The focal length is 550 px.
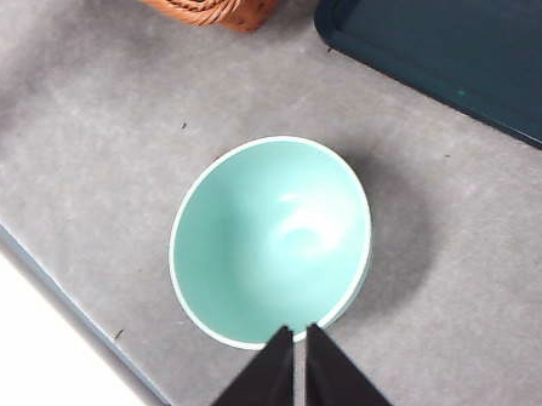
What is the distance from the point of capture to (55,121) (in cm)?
48.2

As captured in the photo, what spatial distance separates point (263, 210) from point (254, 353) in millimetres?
92

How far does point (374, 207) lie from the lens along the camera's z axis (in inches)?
13.37

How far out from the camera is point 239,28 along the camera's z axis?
41.5 centimetres

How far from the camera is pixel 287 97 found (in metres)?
0.392

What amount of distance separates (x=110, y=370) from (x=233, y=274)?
0.116 m

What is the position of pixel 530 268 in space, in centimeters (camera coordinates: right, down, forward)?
(14.1, 3.6, 29.0)

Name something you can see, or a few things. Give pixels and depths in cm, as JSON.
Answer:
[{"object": "flat dark tray", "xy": [530, 32], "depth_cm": 32.8}]

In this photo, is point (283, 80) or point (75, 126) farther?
point (75, 126)

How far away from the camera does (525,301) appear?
0.286 meters

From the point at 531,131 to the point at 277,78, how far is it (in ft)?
0.588

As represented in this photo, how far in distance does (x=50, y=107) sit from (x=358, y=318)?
0.333 m

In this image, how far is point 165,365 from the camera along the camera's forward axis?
1.195 ft

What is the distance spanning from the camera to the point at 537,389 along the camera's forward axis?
0.891ft

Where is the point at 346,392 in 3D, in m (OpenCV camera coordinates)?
(0.012, 0.031, 0.088)

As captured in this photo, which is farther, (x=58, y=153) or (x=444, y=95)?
(x=58, y=153)

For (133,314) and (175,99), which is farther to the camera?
(175,99)

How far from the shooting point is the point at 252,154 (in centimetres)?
33.5
